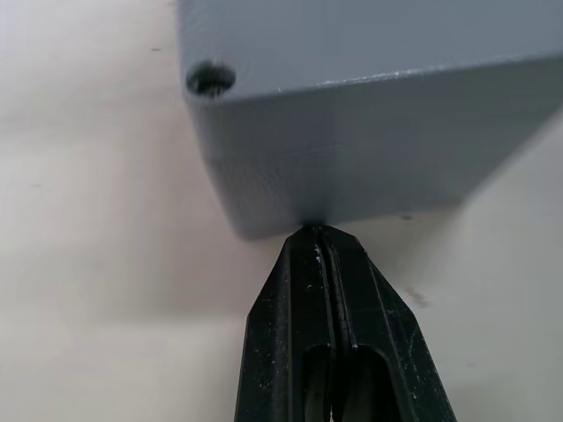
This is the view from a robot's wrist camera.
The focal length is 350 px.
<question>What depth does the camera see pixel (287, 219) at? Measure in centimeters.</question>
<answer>8.8</answer>
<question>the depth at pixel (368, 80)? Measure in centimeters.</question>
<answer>5.4</answer>
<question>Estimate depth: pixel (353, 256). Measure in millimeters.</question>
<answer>74</answer>
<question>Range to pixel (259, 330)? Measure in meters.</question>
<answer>0.061</answer>
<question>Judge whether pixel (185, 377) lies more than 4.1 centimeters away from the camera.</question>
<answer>yes</answer>
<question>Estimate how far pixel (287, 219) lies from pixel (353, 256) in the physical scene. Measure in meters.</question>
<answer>0.021</answer>
